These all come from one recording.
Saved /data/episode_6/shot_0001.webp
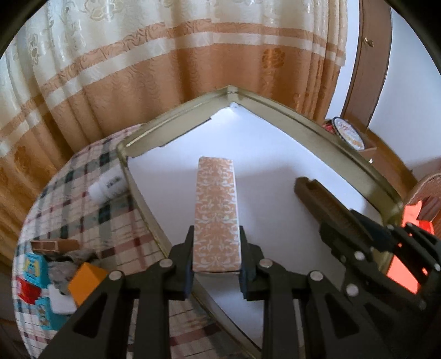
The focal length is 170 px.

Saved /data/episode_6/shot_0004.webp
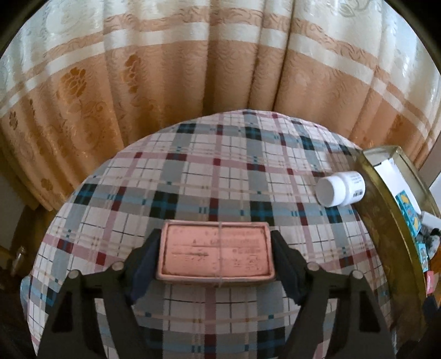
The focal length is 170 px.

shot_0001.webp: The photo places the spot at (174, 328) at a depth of 4.2 inches.
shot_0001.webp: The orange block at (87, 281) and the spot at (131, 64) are 13.4 inches apart.
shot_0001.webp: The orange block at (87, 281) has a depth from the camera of 3.8 inches.
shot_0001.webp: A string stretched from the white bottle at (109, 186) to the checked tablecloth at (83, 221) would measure 2.9 inches.
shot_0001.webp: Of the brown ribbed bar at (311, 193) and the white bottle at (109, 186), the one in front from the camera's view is the brown ribbed bar.
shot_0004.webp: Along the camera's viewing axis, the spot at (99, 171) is 5.6 inches out.
